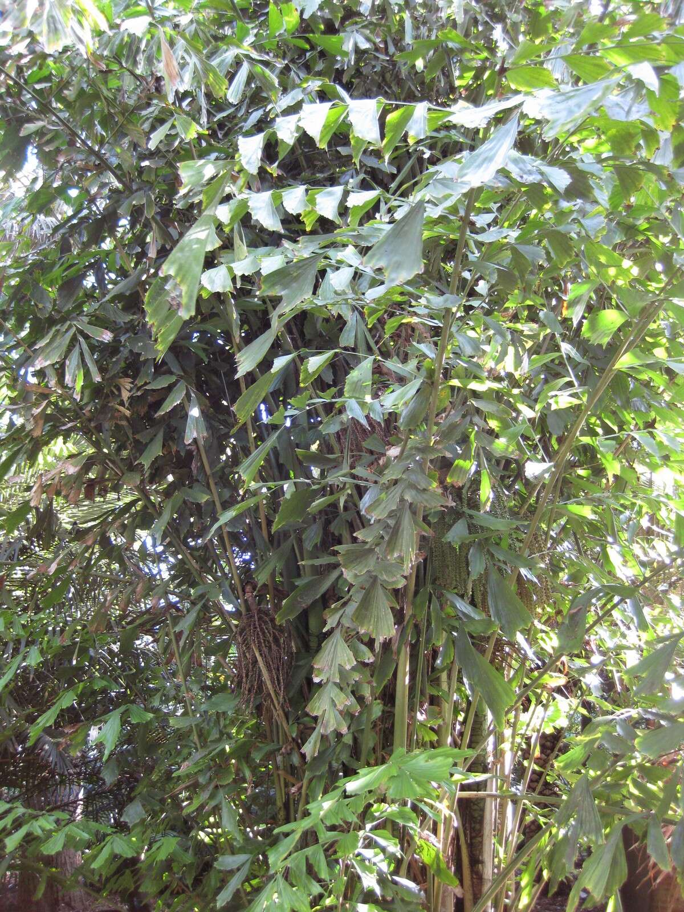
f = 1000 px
Prompt: What's the distance from my viewpoint to the brown dried inflorescence at (268,652)?
Response: 2.95m

Prompt: Find the depth of the green leaflet at (191,261).
Response: 2.06m

Prompt: Does point (656,44) appear closer to the camera than point (393,663) in this picture?
Response: yes

Prompt: Depth of point (88,61) from the viewer?
Response: 2.87m

Prompt: How far into the scene is point (593,358), counting from the camera?
Response: 3.15m

